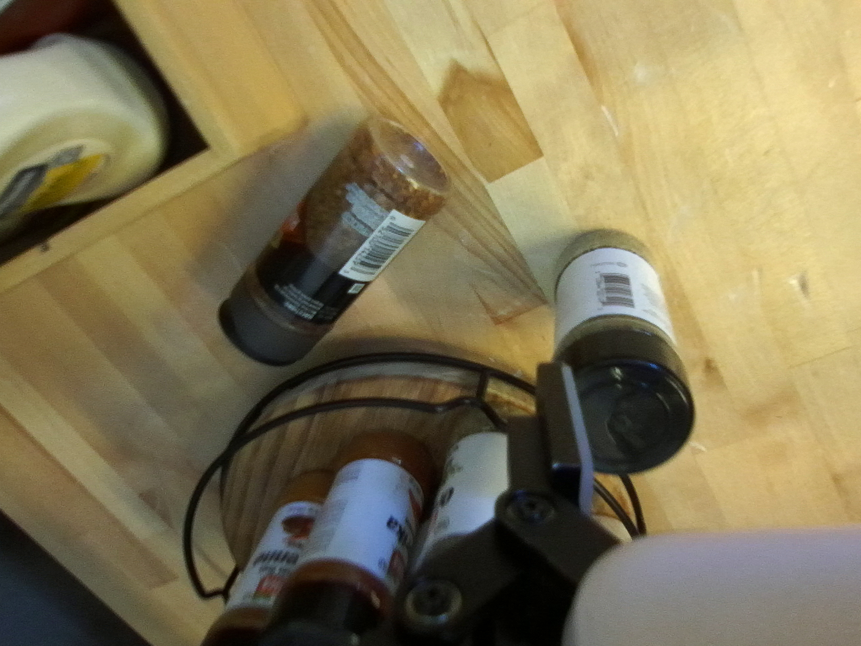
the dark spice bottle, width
4.0 cm

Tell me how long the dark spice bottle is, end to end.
11.6 cm

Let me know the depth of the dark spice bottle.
24.9 cm

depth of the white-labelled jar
22.1 cm

